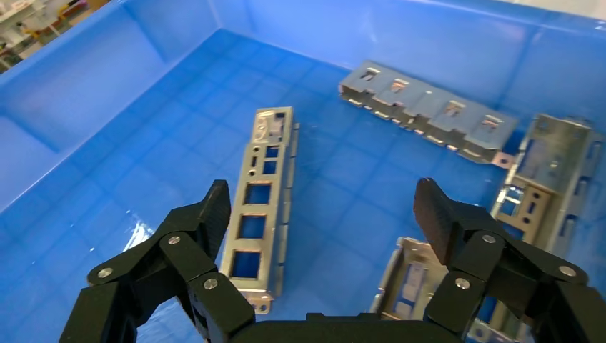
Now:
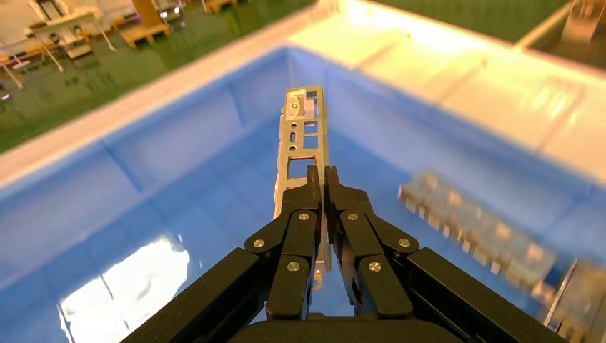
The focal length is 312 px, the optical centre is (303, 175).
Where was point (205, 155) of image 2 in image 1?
[128, 102]
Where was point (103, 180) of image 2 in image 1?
[2, 144]
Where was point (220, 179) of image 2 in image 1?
[147, 123]
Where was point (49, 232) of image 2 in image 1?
out of view
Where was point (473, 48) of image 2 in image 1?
out of view
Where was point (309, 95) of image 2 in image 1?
moved
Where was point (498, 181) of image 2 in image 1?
[441, 51]
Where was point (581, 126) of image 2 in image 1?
out of view
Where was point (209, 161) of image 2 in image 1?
[134, 108]
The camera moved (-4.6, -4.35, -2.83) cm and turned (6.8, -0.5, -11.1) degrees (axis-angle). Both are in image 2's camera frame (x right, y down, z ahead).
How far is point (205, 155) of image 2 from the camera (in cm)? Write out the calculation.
In image 1: (128, 102)
Lens distortion: small
Corrected for the turn = (128, 102) rotated by (-6.8, 0.5, 11.1) degrees = (149, 109)
Shift in x = 149 - 205 = -56 px
Pixels from centre = 149 - 303 = -154 px
Depth = (focal length * move right - pixels from centre * move ahead) / shift = (312 * (-4.6) - (-154) * (-2.83)) / (-56) = (-1435.2 - 435.82) / (-56) = -1871.02 / (-56) = 33.4 cm
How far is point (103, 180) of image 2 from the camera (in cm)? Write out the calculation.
In image 1: (2, 144)
Lens distortion: small
Corrected for the turn = (2, 144) rotated by (-6.8, 0.5, 11.1) degrees = (20, 125)
Shift in x = 20 - 103 = -83 px
Pixels from centre = 20 - 303 = -283 px
Depth = (focal length * move right - pixels from centre * move ahead) / shift = (312 * (-4.6) - (-283) * (-2.83)) / (-83) = (-1435.2 - 800.89) / (-83) = -2236.09 / (-83) = 26.9 cm
